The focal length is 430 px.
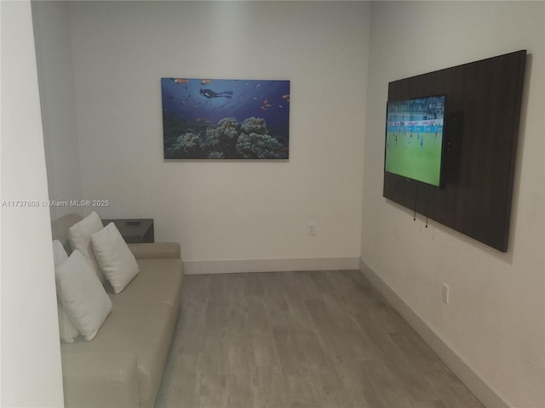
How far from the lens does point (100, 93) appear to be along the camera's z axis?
404 cm

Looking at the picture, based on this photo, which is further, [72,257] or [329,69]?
[329,69]

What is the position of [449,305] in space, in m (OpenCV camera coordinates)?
(1.15, 0.66, 2.79)

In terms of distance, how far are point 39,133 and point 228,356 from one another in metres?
2.17

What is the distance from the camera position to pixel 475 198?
2.44 metres

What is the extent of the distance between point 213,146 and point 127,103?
0.91 meters

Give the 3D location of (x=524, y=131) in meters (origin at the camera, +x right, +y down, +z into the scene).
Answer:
(1.22, -0.35, 2.07)

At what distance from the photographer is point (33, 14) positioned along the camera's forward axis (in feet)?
10.4

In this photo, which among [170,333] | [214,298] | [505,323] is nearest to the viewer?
[505,323]

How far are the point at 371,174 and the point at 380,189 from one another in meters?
0.28

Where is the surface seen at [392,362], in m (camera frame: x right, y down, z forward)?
(0.79, 1.04, 2.81)

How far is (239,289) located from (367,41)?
9.00ft

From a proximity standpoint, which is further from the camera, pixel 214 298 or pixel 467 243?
pixel 214 298

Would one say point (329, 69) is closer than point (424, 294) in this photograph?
No

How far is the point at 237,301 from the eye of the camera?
3.77 metres

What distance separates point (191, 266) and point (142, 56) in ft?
6.93

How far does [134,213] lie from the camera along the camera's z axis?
14.0 ft

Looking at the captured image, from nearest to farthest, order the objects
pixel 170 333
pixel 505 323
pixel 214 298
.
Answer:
pixel 505 323
pixel 170 333
pixel 214 298

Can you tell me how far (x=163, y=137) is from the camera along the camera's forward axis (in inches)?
164

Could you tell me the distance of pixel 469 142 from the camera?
8.14 feet

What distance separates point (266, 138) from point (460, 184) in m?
2.13

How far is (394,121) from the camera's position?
3.42 meters

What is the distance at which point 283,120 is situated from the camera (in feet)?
13.9
